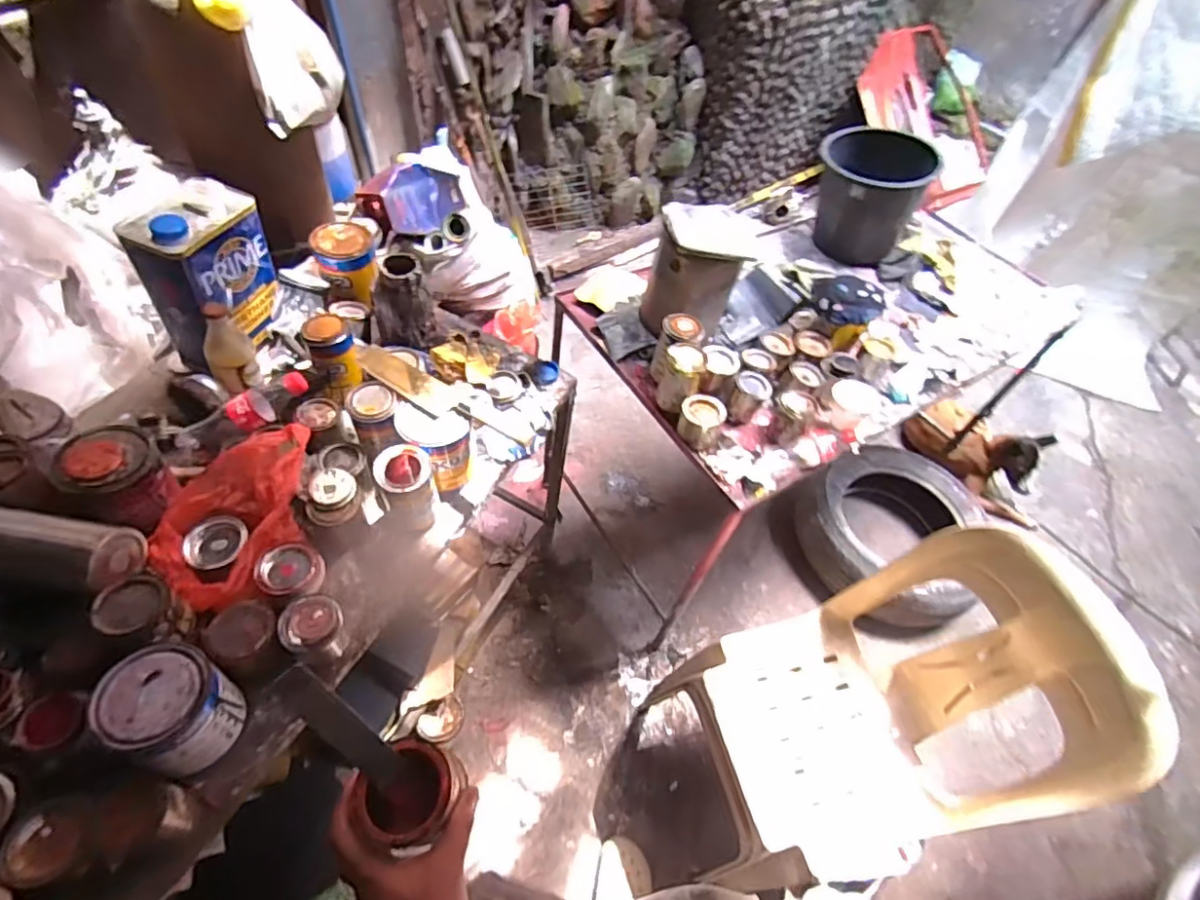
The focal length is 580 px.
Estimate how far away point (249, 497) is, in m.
0.71
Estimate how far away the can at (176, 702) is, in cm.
62.0
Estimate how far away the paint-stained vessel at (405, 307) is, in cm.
98.1
